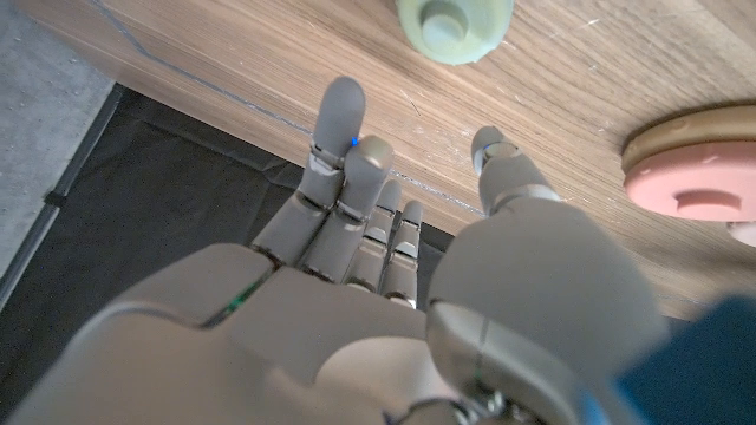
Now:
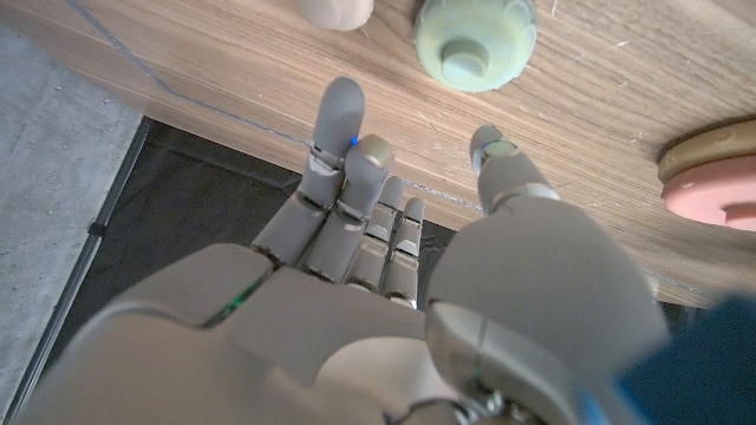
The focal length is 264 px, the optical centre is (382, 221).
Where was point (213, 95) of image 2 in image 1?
[191, 60]
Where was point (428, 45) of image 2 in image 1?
[408, 6]
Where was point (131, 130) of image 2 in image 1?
[100, 96]
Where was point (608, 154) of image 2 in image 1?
[578, 144]
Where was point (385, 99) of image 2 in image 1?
[368, 74]
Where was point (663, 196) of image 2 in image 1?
[624, 185]
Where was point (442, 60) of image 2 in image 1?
[422, 23]
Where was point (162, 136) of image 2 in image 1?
[135, 106]
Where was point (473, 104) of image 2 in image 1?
[453, 83]
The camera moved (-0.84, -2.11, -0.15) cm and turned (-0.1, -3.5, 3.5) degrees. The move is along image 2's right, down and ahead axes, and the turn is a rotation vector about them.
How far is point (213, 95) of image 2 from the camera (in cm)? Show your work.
In image 1: (191, 60)
Lens distortion: small, but non-square pixels can throw off triangulation
Depth ≈ 36.7 cm
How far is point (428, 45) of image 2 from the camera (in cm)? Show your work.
In image 1: (408, 6)
Lens distortion: small, but non-square pixels can throw off triangulation
Depth ≈ 14.5 cm
